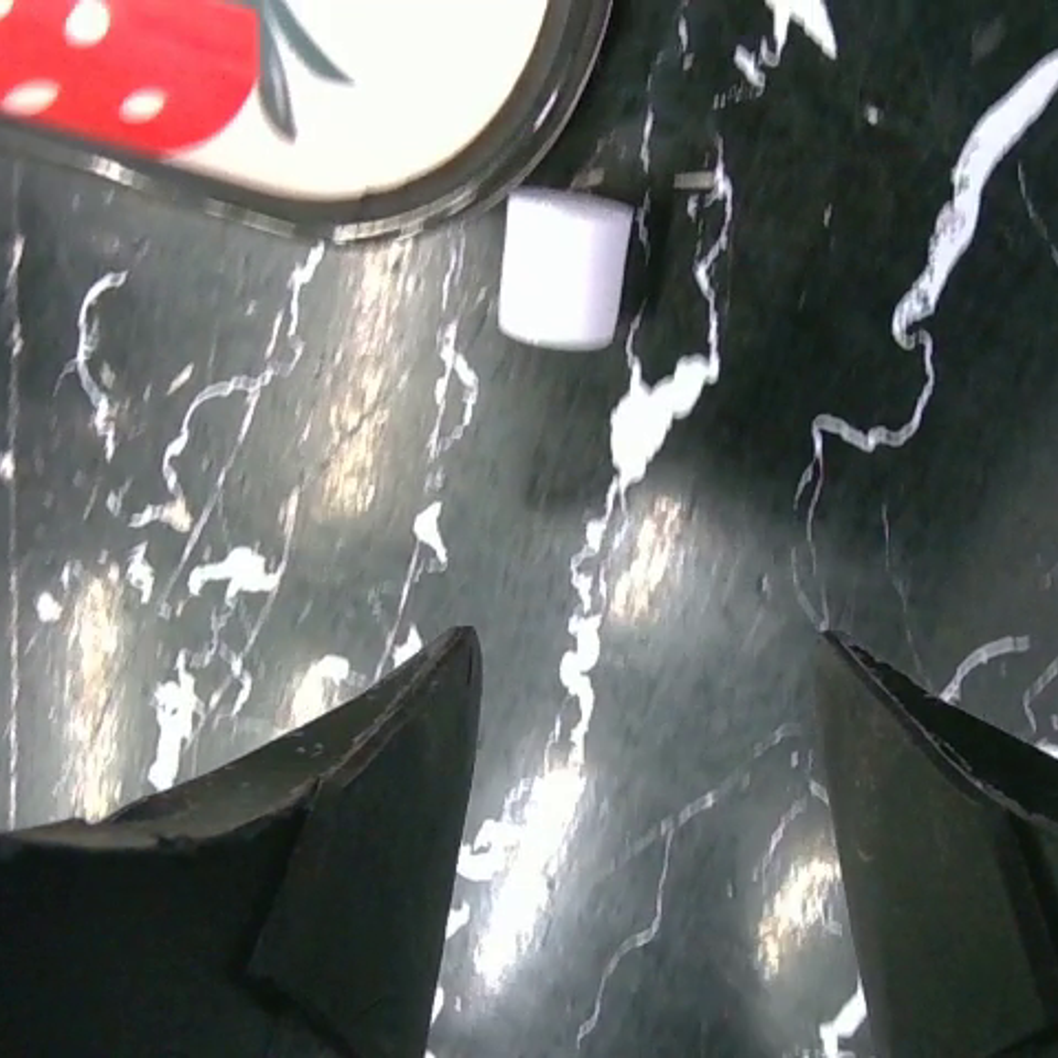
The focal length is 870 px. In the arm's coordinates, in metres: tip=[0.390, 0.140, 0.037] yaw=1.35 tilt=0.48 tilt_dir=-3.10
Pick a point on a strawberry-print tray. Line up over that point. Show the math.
Strawberry-print tray: pixel (283, 115)
Spot straight below the gripper: (667, 576)
Offset right in the picture ≈ -0.062 m
Offset up in the picture ≈ 0.086 m
Picture right, in the arm's axes = (cos(yaw), sin(yaw)) = (cos(1.35), sin(1.35)) = (0.219, 0.976)
Picture up, in the arm's axes = (-sin(yaw), cos(yaw)) = (-0.976, 0.219)
Move = offset right × picture right + offset up × picture up = -0.062 × (0.219, 0.976) + 0.086 × (-0.976, 0.219) = (-0.098, -0.042) m
Target = tip + move = (0.390, 0.140) + (-0.098, -0.042) = (0.292, 0.098) m
Distance to move = √((-0.098)² + (-0.042)²) = 0.107 m
Already lined up (within 0.02 m)? 0.107 ≥ 0.02, so no
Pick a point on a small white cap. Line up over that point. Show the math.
Small white cap: pixel (567, 236)
Spot straight below the gripper: (667, 576)
Offset right in the picture ≈ -0.013 m
Offset up in the picture ≈ 0.068 m
Picture right, in the arm's axes = (cos(yaw), sin(yaw)) = (cos(1.35), sin(1.35)) = (0.219, 0.976)
Picture up, in the arm's axes = (-sin(yaw), cos(yaw)) = (-0.976, 0.219)
Move = offset right × picture right + offset up × picture up = -0.013 × (0.219, 0.976) + 0.068 × (-0.976, 0.219) = (-0.069, 0.002) m
Target = tip + move = (0.390, 0.140) + (-0.069, 0.002) = (0.321, 0.142) m
Distance to move = √((-0.069)² + 0.002²) = 0.069 m
Already lined up (within 0.02 m)? 0.069 ≥ 0.02, so no
